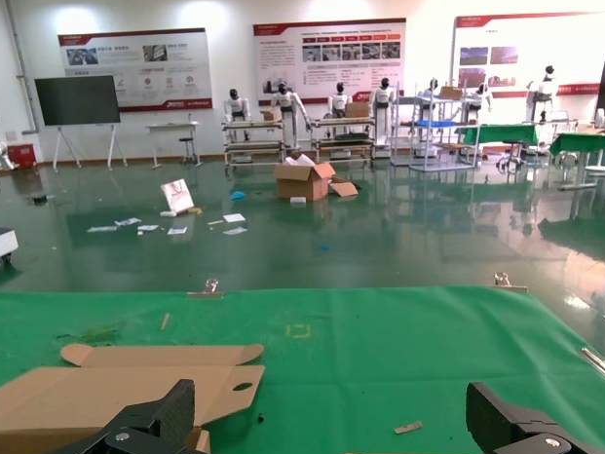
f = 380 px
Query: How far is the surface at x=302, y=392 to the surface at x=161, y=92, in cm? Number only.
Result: 714
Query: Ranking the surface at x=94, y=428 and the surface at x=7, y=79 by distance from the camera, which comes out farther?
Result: surface at x=7, y=79
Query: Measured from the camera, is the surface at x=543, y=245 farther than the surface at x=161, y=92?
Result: No.
